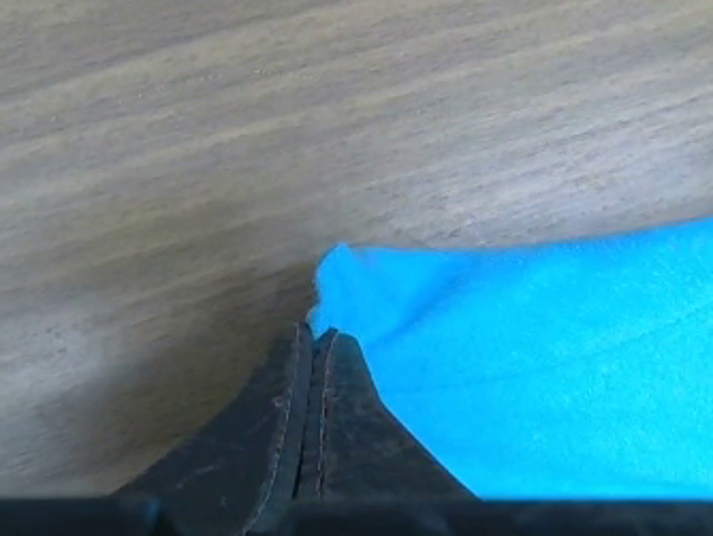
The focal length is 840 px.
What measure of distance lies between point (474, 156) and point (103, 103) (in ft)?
0.28

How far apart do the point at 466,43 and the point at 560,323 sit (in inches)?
2.72

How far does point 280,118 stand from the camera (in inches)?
7.33

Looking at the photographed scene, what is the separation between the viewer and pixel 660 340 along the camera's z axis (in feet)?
0.64

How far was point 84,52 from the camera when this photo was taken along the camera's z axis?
0.580ft

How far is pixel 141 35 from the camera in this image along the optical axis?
7.08 inches

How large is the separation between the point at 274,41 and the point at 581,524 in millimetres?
167

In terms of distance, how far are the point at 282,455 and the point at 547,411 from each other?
0.363 feet

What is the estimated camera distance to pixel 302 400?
108 mm

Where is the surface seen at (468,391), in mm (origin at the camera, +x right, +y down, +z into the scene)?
(25, 27, 184)

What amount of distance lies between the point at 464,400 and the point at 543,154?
6.2 cm

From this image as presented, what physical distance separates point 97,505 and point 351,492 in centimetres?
4.6

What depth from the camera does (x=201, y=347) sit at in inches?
7.09

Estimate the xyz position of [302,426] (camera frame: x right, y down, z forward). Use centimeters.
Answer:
(-0.6, 1.9, 9.9)

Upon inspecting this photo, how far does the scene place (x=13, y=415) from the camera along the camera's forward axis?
171 mm

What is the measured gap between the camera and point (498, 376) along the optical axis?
18.5cm

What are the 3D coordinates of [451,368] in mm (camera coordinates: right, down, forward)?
(21, 22, 183)

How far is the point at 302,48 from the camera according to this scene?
0.616 ft
